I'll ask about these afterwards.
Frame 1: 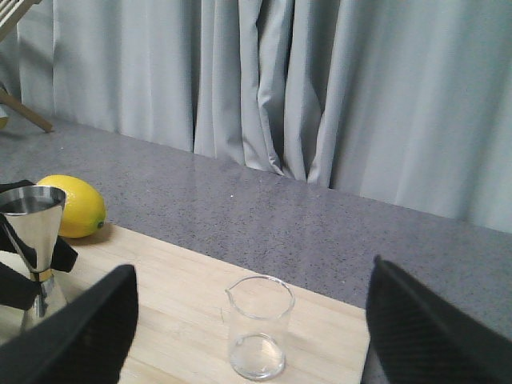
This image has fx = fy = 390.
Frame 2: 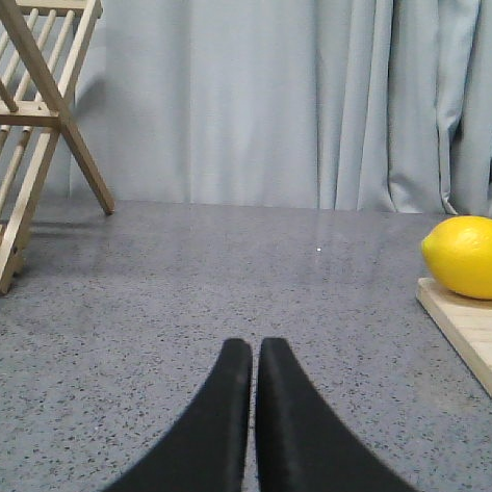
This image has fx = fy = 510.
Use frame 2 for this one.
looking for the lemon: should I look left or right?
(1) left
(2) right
2
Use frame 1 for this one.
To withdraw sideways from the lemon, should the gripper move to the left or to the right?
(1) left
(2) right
2
